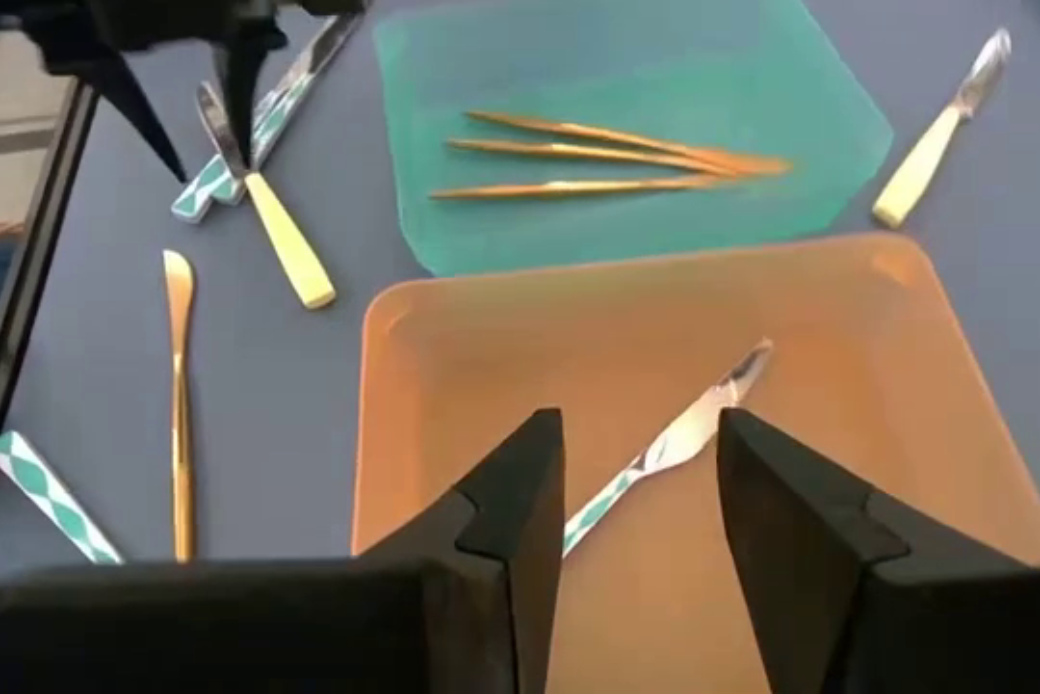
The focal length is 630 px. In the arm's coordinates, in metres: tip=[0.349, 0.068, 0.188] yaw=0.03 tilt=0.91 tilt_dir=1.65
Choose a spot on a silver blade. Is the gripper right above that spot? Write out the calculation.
Silver blade: pixel (678, 444)
Going straight down, the gripper lands at: (627, 618)
Offset right in the image ≈ 0.027 m
Offset up in the image ≈ 0.078 m
Image right, in the arm's axes = (cos(yaw), sin(yaw)) = (cos(0.03), sin(0.03)) = (1.000, 0.030)
Image up, in the arm's axes = (-sin(yaw), cos(yaw)) = (-0.030, 1.000)
Move = offset right × image right + offset up × image up = 0.027 × (1.000, 0.030) + 0.078 × (-0.030, 1.000) = (0.025, 0.079) m
Target = tip + move = (0.349, 0.068) + (0.025, 0.079) = (0.374, 0.147) m
Distance to move = √(0.025² + 0.079²) = 0.083 m
Lined up (within 0.02 m)? 0.083 ≥ 0.02, so no
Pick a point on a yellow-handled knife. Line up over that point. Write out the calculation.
Yellow-handled knife: pixel (913, 174)
Going straight down, the gripper lands at: (627, 618)
Offset right in the image ≈ 0.184 m
Offset up in the image ≈ 0.249 m
Image right, in the arm's axes = (cos(yaw), sin(yaw)) = (cos(0.03), sin(0.03)) = (1.000, 0.030)
Image up, in the arm's axes = (-sin(yaw), cos(yaw)) = (-0.030, 1.000)
Move = offset right × image right + offset up × image up = 0.184 × (1.000, 0.030) + 0.249 × (-0.030, 1.000) = (0.177, 0.255) m
Target = tip + move = (0.349, 0.068) + (0.177, 0.255) = (0.526, 0.323) m
Distance to move = √(0.177² + 0.255²) = 0.310 m
Lined up before moving (within 0.02 m)? 0.310 ≥ 0.02, so no
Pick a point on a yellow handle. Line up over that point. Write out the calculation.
Yellow handle: pixel (301, 263)
Going straight down, the gripper lands at: (627, 618)
Offset right in the image ≈ -0.180 m
Offset up in the image ≈ 0.185 m
Image right, in the arm's axes = (cos(yaw), sin(yaw)) = (cos(0.03), sin(0.03)) = (1.000, 0.030)
Image up, in the arm's axes = (-sin(yaw), cos(yaw)) = (-0.030, 1.000)
Move = offset right × image right + offset up × image up = -0.180 × (1.000, 0.030) + 0.185 × (-0.030, 1.000) = (-0.186, 0.180) m
Target = tip + move = (0.349, 0.068) + (-0.186, 0.180) = (0.163, 0.248) m
Distance to move = √((-0.186)² + 0.180²) = 0.259 m
Lined up before moving (within 0.02 m)? 0.259 ≥ 0.02, so no
